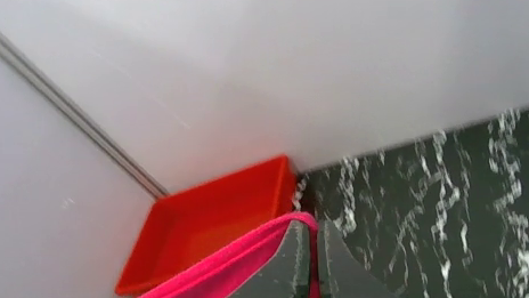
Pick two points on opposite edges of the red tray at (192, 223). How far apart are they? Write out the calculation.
Actual span ≈ 46.2 cm
Edges: (127, 260), (289, 168)
Apparent span = √((289 − 127)² + (260 − 168)²) = 186 px
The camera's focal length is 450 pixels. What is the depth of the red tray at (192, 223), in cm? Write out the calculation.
Depth = focal length × actual span / apparent span = 450 × 46.2 / 186 = 111.8 cm
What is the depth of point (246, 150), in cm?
108.6
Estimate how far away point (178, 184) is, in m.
1.213
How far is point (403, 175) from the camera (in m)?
0.942
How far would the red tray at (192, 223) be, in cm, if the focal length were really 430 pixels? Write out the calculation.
Depth = focal length × actual span / apparent span = 430 × 46.2 / 186 = 106.8 cm
